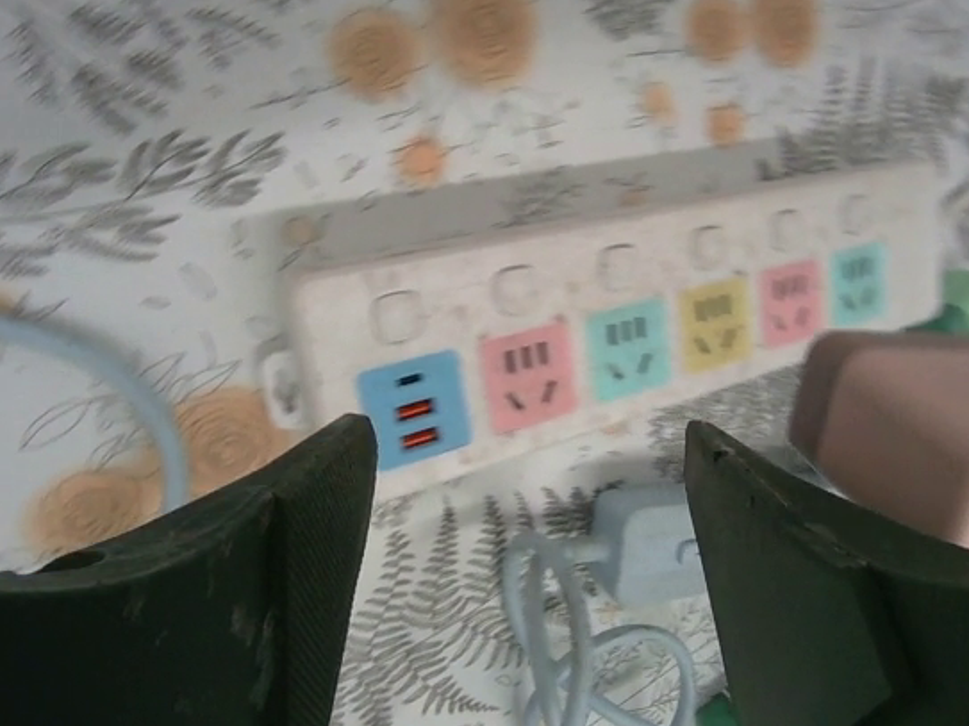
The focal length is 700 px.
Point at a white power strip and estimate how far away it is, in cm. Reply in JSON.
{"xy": [482, 350], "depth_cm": 23.5}
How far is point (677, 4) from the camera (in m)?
0.284
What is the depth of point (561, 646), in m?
0.309
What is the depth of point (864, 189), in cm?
30.6
